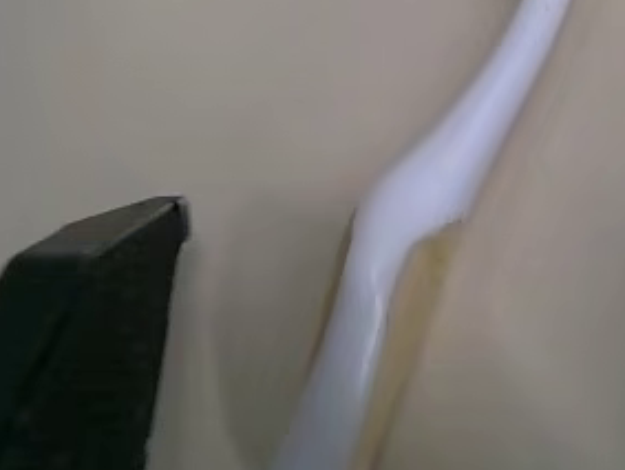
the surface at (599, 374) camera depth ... 92 mm.
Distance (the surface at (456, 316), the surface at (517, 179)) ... 18 mm.
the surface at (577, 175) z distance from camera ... 100 mm.
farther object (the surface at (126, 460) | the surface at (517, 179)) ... The surface at (517, 179).
